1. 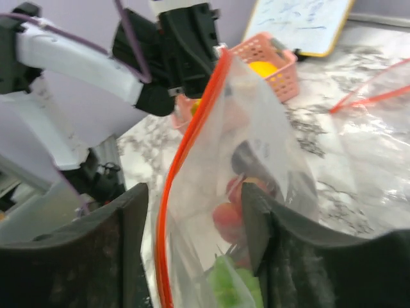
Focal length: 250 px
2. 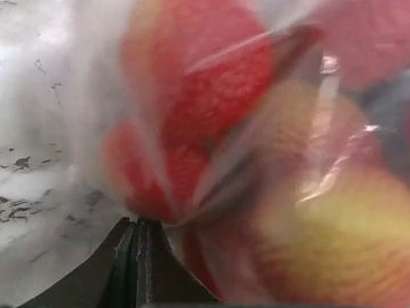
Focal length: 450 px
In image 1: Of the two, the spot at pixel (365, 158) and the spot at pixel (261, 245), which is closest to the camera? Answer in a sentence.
I'd say the spot at pixel (261, 245).
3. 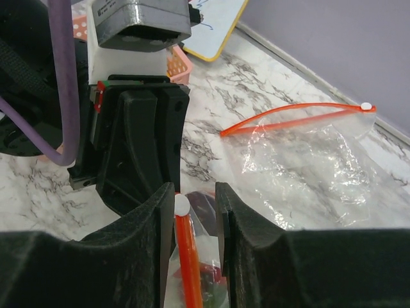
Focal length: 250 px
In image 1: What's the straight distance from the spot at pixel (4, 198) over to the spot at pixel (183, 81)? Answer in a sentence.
My estimate is 99.3 inches.
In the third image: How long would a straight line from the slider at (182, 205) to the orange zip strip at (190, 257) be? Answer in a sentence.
I get 1.4 inches.
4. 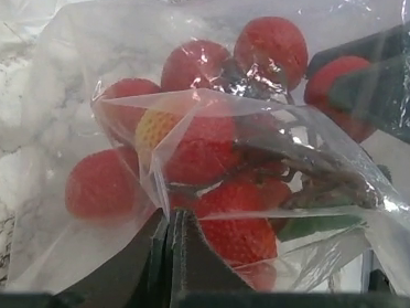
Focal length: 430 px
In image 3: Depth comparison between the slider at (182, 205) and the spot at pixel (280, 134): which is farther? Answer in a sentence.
The farther one is the spot at pixel (280, 134).
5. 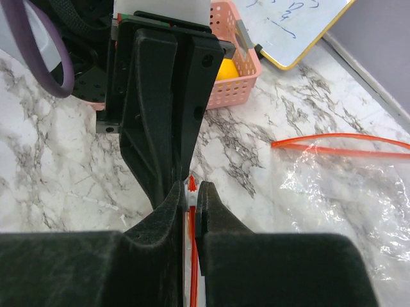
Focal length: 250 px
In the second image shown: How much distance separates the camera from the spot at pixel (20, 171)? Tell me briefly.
Roughly 5.4 inches from the viewpoint.
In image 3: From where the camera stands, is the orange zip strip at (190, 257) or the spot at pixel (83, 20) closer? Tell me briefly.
Going with the orange zip strip at (190, 257).
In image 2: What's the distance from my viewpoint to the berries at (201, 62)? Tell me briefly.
About 4.8 inches from the camera.
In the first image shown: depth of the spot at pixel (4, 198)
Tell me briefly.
83.6 inches or so.
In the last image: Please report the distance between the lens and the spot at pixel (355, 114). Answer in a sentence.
The spot at pixel (355, 114) sits about 19.1 inches away.
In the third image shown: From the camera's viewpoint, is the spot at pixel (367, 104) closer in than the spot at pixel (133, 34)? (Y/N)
N.
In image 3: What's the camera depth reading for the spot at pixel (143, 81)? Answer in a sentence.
It's about 6.9 inches away.
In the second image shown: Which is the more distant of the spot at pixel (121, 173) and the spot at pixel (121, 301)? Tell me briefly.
the spot at pixel (121, 173)
